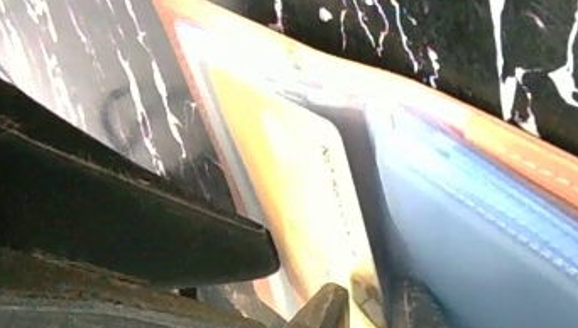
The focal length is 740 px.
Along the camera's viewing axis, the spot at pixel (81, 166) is 185 millimeters out.
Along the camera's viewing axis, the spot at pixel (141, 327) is 161 millimeters out.
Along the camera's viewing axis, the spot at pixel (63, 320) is 157 millimeters out.
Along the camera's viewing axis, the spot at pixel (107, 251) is 199 millimeters out.
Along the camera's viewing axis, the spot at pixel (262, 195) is 184 millimeters out.
